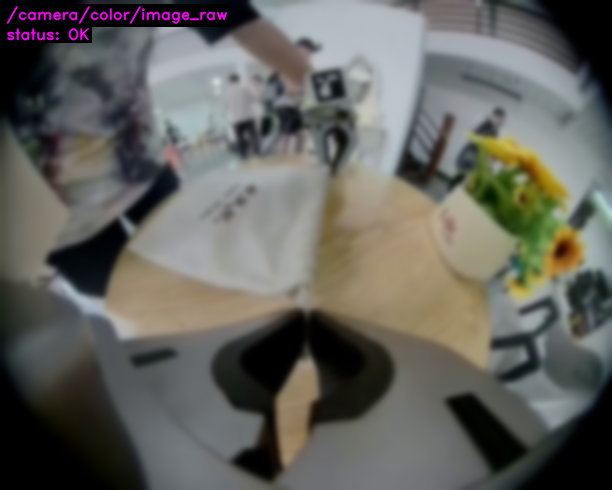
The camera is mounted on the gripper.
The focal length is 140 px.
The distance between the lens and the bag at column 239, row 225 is 6.7 inches.
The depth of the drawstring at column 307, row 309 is 4.4 inches.
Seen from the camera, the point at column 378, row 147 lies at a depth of 54.0 inches.
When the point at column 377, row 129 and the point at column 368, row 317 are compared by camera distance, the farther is the point at column 377, row 129.
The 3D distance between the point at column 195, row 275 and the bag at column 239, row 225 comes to 3.0 inches.
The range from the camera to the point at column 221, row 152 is 133.6 inches.
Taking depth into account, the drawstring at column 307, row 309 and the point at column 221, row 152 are 190.5 inches apart.
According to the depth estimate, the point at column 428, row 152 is 79.0 inches from the camera.
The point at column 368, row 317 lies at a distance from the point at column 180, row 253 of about 8.2 inches.
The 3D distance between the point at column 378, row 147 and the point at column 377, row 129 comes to 8.9 inches.
